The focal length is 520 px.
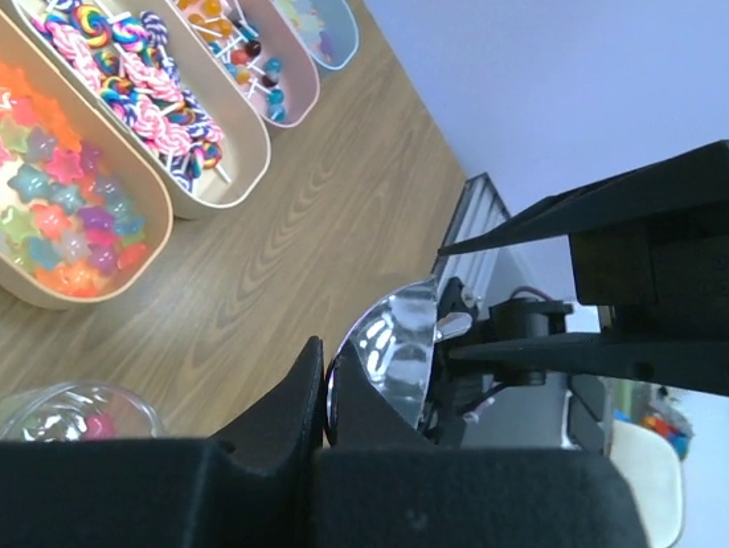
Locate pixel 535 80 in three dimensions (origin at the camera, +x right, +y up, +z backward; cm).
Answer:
(21.5, 24.4, -65.9)

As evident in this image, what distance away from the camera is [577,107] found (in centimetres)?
66.6

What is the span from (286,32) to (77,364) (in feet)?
1.05

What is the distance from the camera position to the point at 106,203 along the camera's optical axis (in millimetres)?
325

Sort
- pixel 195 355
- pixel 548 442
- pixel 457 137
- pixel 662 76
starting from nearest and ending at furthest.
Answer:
pixel 195 355 → pixel 662 76 → pixel 457 137 → pixel 548 442

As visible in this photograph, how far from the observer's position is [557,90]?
660 millimetres

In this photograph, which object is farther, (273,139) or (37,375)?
(273,139)

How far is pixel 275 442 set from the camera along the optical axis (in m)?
0.07

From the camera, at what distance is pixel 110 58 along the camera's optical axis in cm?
34.5

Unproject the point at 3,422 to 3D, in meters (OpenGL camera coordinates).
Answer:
(-0.194, -0.080, -0.270)

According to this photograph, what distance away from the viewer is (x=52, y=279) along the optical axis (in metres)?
0.29

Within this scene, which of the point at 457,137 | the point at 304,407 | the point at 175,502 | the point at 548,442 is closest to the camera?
the point at 175,502

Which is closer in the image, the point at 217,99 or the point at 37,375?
the point at 37,375

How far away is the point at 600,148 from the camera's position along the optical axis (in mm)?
693

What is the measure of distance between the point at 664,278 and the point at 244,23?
0.38m

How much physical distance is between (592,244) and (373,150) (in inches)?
14.46

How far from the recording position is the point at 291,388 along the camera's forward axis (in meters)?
0.10

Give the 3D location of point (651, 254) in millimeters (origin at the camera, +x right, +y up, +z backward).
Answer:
(128, 9, -233)

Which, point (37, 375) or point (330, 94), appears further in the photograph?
point (330, 94)

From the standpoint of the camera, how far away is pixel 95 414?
305mm

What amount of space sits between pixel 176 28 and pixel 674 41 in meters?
0.53

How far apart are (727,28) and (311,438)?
26.71 inches

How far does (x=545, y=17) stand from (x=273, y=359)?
501mm
